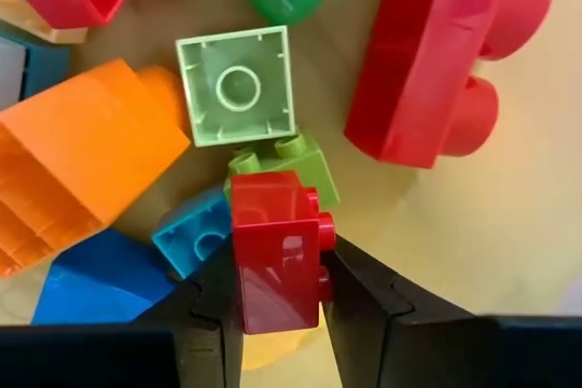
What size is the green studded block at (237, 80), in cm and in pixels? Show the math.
Actual size ≈ 3.0 cm
Edge pixels: (231, 33), (245, 141)
Size in pixels = √((245 − 231)² + (141 − 33)²) = 109 px
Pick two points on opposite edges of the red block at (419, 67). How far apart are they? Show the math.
Actual size ≈ 3.8 cm
Edge pixels: (367, 53), (494, 88)
Size in pixels = √((494 − 367)² + (88 − 53)²) = 132 px
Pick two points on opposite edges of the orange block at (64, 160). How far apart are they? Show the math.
Actual size ≈ 3.1 cm
Edge pixels: (32, 98), (101, 230)
Size in pixels = √((101 − 32)² + (230 − 98)²) = 149 px
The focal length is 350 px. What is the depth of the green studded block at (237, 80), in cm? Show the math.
Distance from the camera = focal length × actual size ÷ size in pixels = 350 × 3.0 ÷ 109 = 9.6 cm
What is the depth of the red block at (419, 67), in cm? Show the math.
Distance from the camera = focal length × actual size ÷ size in pixels = 350 × 3.8 ÷ 132 = 10.1 cm
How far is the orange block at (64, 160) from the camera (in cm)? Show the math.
Distance from the camera = focal length × actual size ÷ size in pixels = 350 × 3.1 ÷ 149 = 7.3 cm
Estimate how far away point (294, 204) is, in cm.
8.6
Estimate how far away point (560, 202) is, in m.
0.141
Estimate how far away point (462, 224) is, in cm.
14.5
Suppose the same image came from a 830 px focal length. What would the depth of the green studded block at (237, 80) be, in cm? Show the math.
Distance from the camera = focal length × actual size ÷ size in pixels = 830 × 3.0 ÷ 109 = 22.8 cm
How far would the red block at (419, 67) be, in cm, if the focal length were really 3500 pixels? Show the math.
Distance from the camera = focal length × actual size ÷ size in pixels = 3500 × 3.8 ÷ 132 = 100.8 cm
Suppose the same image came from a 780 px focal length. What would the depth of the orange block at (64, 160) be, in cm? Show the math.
Distance from the camera = focal length × actual size ÷ size in pixels = 780 × 3.1 ÷ 149 = 16.2 cm
